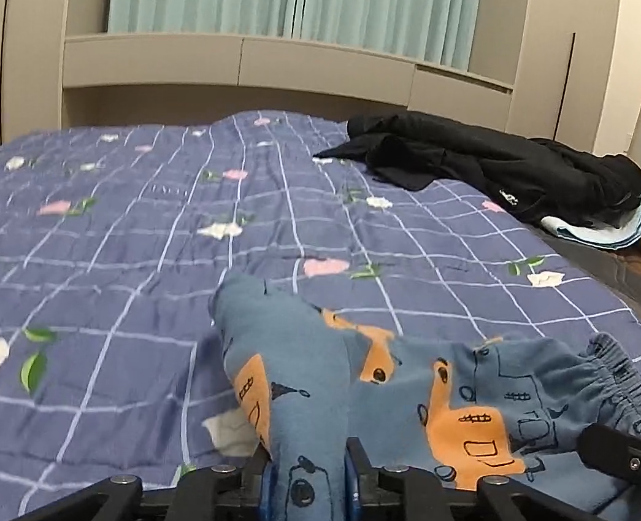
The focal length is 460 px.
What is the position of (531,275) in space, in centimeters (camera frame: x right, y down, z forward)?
(23.1, 1.0, 46.9)

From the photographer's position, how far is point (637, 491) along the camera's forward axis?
142 millimetres

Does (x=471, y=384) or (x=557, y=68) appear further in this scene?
(x=557, y=68)

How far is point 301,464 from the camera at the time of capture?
0.121 meters

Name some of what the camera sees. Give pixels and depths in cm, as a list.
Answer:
- pants (427, 382): 20.6 cm

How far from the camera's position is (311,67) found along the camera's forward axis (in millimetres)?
1677

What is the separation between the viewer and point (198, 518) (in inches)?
2.88

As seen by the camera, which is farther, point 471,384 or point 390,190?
point 390,190

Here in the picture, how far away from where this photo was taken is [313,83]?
1704mm

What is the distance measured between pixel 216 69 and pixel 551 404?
1.707 m

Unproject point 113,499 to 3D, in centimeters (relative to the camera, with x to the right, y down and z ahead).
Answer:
(-4.2, 4.7, 7.7)

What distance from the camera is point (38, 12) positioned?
1.348 metres

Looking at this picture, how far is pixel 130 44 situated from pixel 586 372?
1798 millimetres

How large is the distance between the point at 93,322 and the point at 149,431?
0.375ft

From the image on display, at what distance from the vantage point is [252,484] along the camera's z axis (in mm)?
100

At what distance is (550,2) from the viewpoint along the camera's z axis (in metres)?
1.663

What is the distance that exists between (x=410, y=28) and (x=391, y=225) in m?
1.948

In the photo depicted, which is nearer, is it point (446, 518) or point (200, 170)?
point (446, 518)
